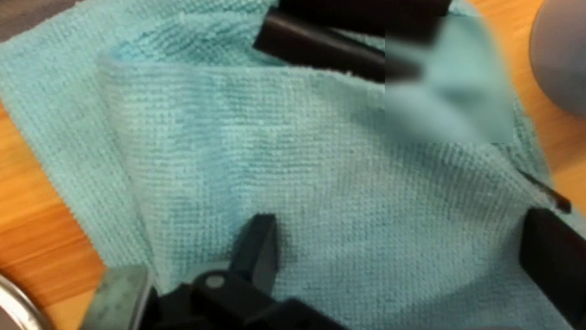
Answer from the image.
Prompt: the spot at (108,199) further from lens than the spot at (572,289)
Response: Yep

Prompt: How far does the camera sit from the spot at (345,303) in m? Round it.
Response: The camera is 0.16 m from the spot at (345,303).

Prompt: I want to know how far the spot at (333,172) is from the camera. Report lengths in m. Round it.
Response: 0.15 m from the camera.

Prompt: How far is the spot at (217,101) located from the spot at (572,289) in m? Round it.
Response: They're about 0.12 m apart.

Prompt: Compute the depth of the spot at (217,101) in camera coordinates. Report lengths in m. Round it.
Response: Roughly 0.14 m from the viewpoint.

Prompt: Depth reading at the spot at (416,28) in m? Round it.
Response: The depth is 0.14 m.

